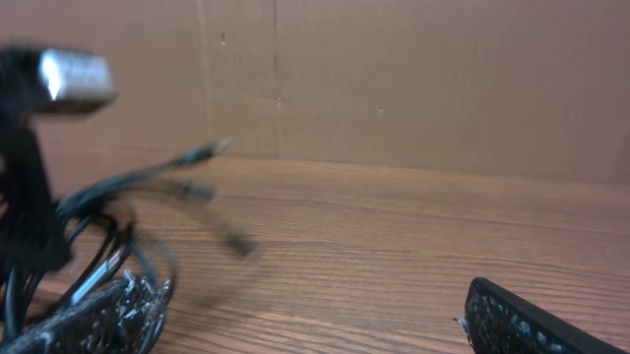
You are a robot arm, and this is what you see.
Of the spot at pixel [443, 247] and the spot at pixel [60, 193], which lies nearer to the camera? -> The spot at pixel [443, 247].
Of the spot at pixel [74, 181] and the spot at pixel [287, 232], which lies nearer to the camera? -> The spot at pixel [287, 232].
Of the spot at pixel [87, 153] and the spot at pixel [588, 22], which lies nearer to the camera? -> The spot at pixel [588, 22].
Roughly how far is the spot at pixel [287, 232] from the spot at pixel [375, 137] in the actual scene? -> 28.1 centimetres.
